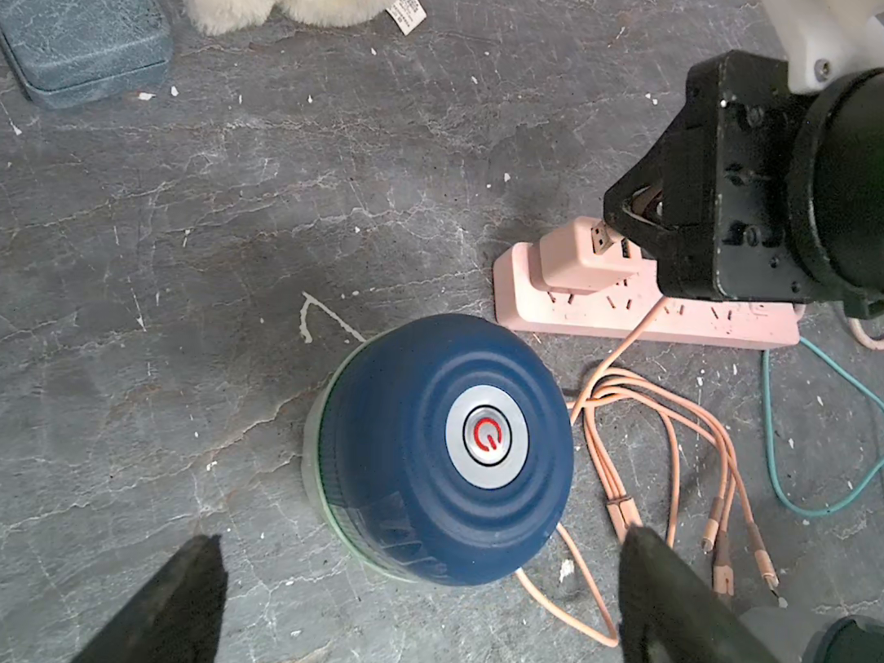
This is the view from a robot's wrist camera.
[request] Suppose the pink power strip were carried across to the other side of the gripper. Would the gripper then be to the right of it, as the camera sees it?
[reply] Yes.
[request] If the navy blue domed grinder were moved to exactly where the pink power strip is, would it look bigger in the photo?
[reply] No.
